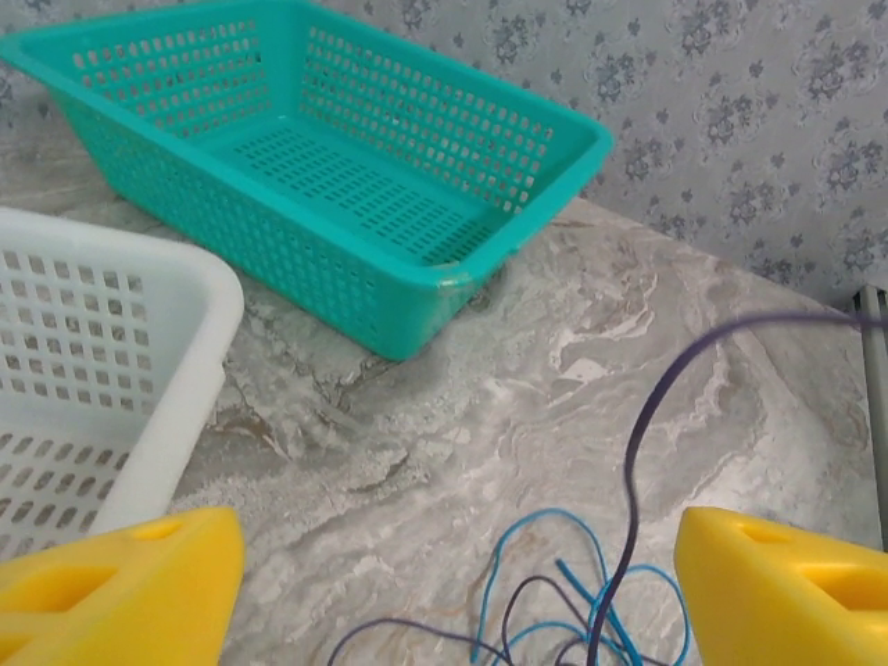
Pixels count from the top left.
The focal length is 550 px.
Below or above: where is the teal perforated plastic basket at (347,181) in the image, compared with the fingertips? above
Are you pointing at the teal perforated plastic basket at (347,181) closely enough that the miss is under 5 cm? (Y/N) N
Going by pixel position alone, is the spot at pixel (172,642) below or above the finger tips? below
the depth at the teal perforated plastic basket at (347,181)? 48.2 cm
